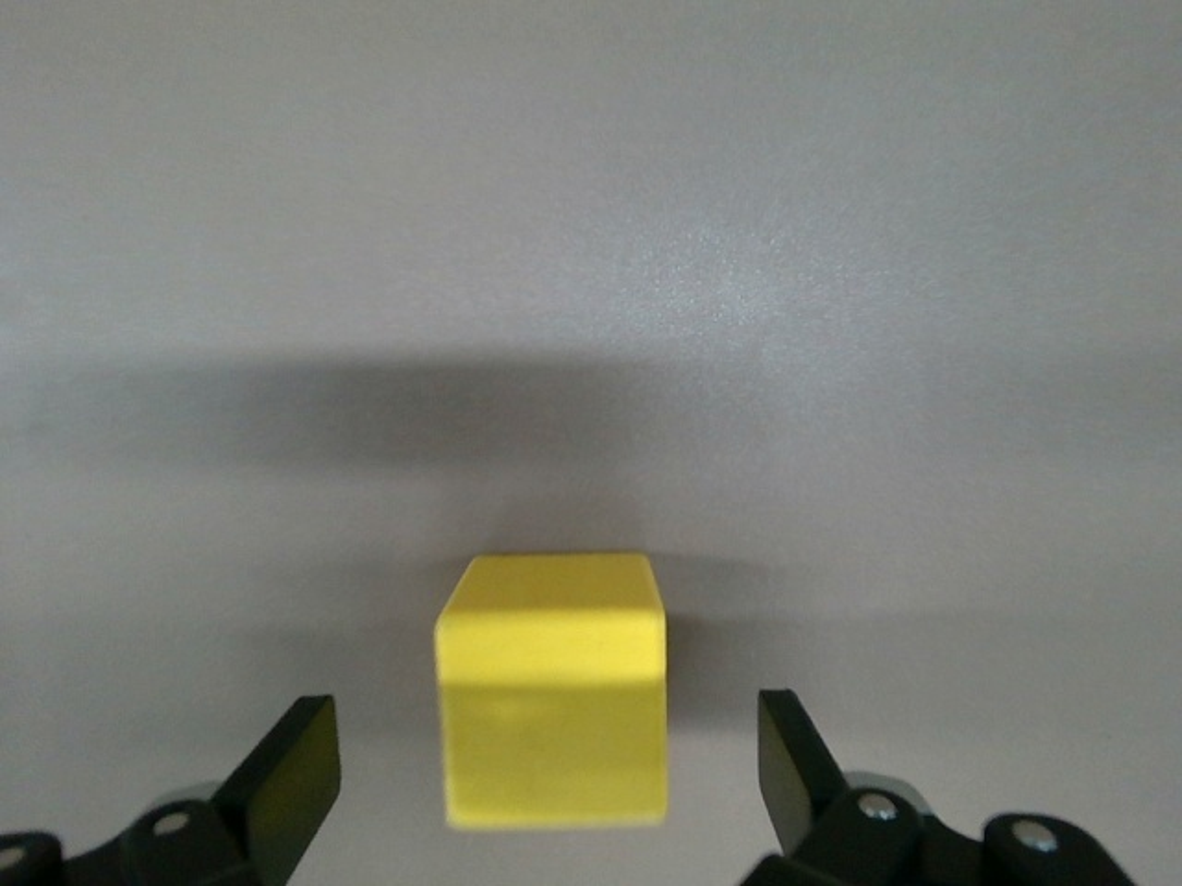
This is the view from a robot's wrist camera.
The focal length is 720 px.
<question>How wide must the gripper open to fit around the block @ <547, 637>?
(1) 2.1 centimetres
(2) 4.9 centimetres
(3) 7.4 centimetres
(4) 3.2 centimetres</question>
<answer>2</answer>
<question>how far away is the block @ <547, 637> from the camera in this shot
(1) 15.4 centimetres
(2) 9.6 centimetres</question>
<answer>1</answer>
